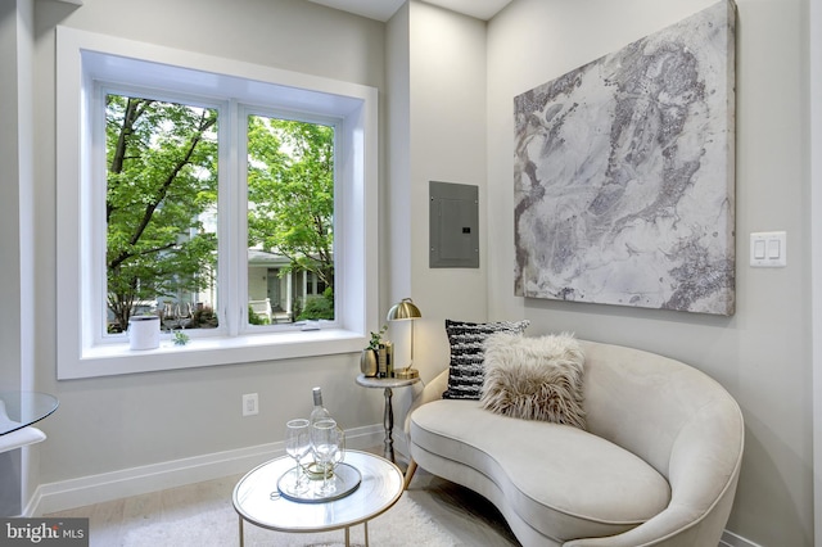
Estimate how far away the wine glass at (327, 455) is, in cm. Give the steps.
Opposite edges: (326, 419), (326, 492)
Real size ≈ 25.9 cm
Size in the image = 492 - 419 = 73 px
Focal length ≈ 450 px
Depth = focal length × real size / size in the image = 450 × 25.9 / 73 = 159.7 cm
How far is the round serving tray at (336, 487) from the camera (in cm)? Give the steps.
Opposite edges: (276, 487), (362, 480)
Real size ≈ 29.6 cm
Size in the image = √((362 - 276)² + (487 - 480)²) = 86 px
Depth = focal length × real size / size in the image = 450 × 29.6 / 86 = 154.9 cm
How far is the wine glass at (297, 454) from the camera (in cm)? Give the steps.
Opposite edges: (297, 418), (297, 491)
Real size ≈ 26.0 cm
Size in the image = 491 - 418 = 73 px
Depth = focal length × real size / size in the image = 450 × 26.0 / 73 = 160.3 cm
